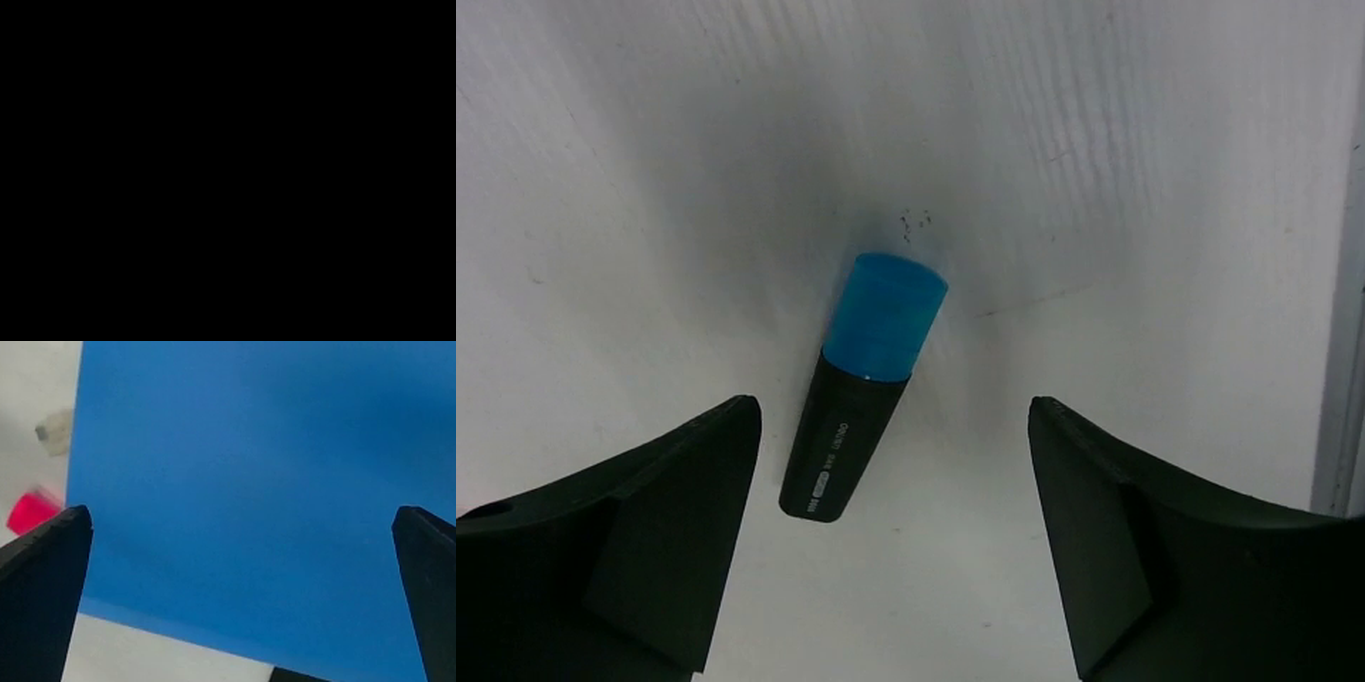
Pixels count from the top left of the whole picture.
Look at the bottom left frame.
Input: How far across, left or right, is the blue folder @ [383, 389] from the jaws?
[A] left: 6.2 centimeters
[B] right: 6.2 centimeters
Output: [B] right: 6.2 centimeters
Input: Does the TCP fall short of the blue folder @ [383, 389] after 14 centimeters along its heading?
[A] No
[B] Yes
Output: [A] No
